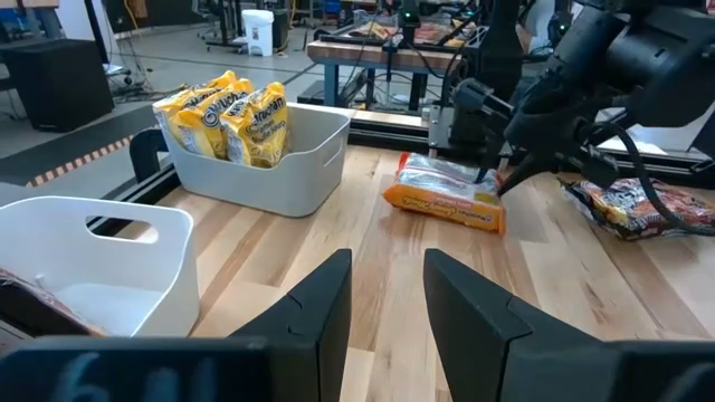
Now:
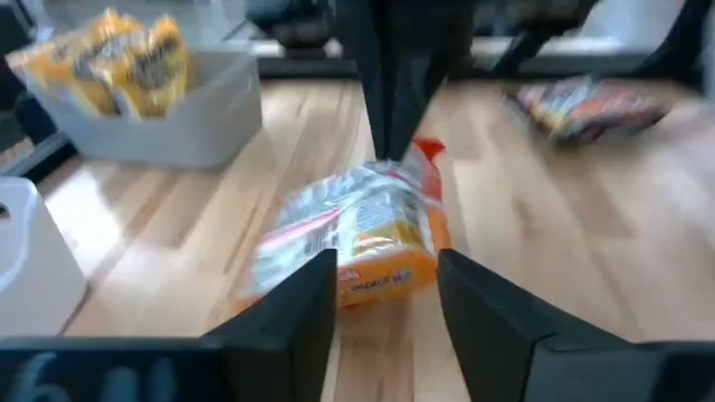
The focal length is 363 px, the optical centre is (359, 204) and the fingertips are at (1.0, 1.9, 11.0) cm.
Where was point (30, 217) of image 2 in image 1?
[187, 244]
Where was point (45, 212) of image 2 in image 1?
[192, 241]
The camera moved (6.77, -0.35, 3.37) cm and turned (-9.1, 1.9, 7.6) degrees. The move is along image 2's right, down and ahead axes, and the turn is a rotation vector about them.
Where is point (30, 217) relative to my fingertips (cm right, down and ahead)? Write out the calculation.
Same point in image 1: (187, 244)
Lens distortion: small
With the camera's turn undone = (187, 244) rotated by (9.1, -1.9, -7.6) degrees = (177, 210)
Disparity in x = 177 − 30 = 147 px
Pixels from centre = 177 − 359 = -182 px
Depth = (focal length × move right − pixels from centre × move ahead) ÷ disparity = (363 × 6.77 − (-182) × 3.37) ÷ 147 = (2457.51 − (-613.34)) ÷ 147 = 3070.85 ÷ 147 = 20.9 cm
Right of the camera ≈ -19.2 cm
Down from the camera ≈ 0.8 cm
Offset = (right, down, depth) − fingertips = (-19.2, 0.8, 20.9) − (1.0, 1.9, 11.0) = (-20.2, -1.1, 9.9) cm
Would closing now pinch that exact spot? no
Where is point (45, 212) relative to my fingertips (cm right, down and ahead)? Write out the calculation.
Same point in image 1: (192, 241)
Lens distortion: small
With the camera's turn undone = (192, 241) rotated by (9.1, -1.9, -7.6) degrees = (181, 206)
Disparity in x = 181 − 45 = 136 px
Pixels from centre = 181 − 359 = -178 px
Depth = (focal length × move right − pixels from centre × move ahead) ÷ disparity = (363 × 6.77 − (-178) × 3.37) ÷ 136 = (2457.51 − (-599.86)) ÷ 136 = 3057.37 ÷ 136 = 22.5 cm
Right of the camera ≈ -19.8 cm
Down from the camera ≈ 0.5 cm
Offset = (right, down, depth) − fingertips = (-19.8, 0.5, 22.5) − (1.0, 1.9, 11.0) = (-20.8, -1.4, 11.5) cm
Would closing now pinch that exact spot? no
